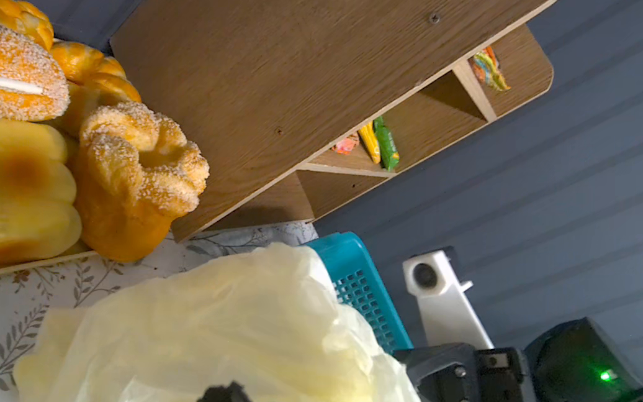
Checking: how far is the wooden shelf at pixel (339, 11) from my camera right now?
360 mm
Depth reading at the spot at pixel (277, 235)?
637 mm
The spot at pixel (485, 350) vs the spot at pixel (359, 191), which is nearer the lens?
the spot at pixel (485, 350)
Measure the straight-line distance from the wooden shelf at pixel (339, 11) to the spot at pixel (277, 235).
352 mm
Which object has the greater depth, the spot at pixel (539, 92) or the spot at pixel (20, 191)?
the spot at pixel (539, 92)
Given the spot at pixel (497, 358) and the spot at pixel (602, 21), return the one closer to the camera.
the spot at pixel (497, 358)
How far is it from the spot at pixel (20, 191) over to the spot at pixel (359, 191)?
502 mm
